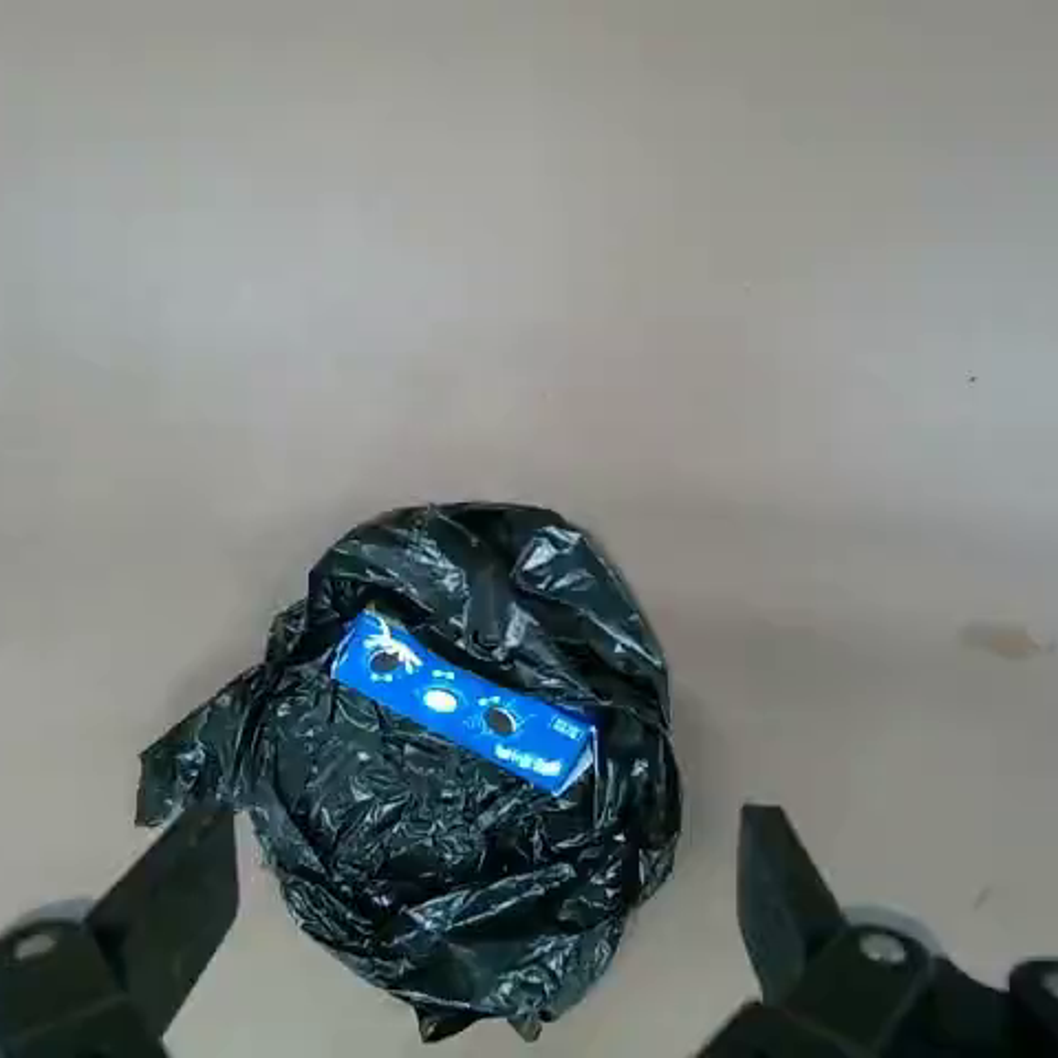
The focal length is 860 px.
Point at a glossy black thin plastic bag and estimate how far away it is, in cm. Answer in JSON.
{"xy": [472, 891], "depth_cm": 64.2}
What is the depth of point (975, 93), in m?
0.562
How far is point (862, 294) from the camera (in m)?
0.584
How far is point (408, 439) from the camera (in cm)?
60.4
